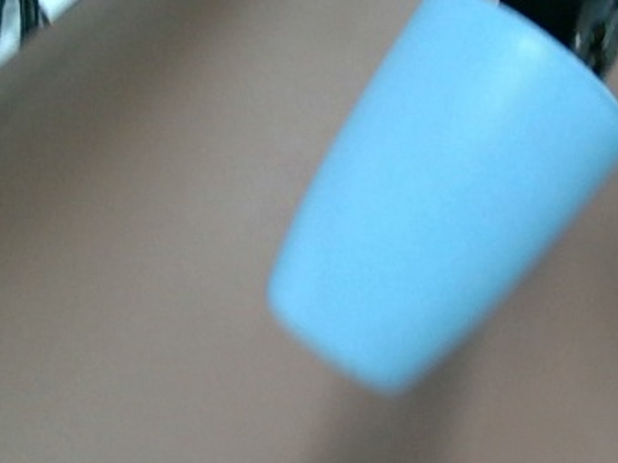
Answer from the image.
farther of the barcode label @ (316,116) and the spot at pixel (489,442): not in this picture
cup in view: yep
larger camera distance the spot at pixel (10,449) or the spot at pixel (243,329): spot at pixel (243,329)
